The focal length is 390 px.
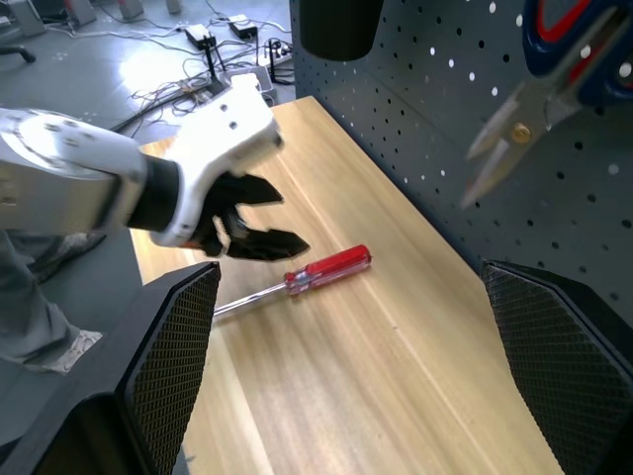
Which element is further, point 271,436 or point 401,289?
point 401,289

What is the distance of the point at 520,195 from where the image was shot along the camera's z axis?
0.963ft

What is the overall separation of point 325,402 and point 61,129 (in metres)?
0.257

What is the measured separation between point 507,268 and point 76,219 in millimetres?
221

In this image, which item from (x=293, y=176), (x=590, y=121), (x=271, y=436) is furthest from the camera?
(x=293, y=176)

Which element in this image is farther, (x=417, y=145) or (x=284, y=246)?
(x=417, y=145)

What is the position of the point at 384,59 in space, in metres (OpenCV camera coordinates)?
(0.073, -0.181, 0.396)

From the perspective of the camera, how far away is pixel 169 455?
7.0cm

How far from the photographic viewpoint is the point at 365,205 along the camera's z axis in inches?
17.28

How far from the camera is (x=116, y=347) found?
0.064 metres

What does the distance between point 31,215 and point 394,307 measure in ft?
0.920

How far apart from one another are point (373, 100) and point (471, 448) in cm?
35.5

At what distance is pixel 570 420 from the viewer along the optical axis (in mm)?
70

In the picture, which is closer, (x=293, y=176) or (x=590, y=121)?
(x=590, y=121)

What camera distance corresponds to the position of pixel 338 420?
0.296 m

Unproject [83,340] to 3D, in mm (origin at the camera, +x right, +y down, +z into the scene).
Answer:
(-607, 275, 1021)

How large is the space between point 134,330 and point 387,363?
0.937ft

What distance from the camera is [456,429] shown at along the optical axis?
290 mm

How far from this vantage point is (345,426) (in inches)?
11.53

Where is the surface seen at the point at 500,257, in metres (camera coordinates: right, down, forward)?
(0.166, 0.018, 0.343)

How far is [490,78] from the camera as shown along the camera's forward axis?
0.278 m

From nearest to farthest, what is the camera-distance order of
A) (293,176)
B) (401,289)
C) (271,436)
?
(271,436) < (401,289) < (293,176)

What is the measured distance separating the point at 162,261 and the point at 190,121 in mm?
176
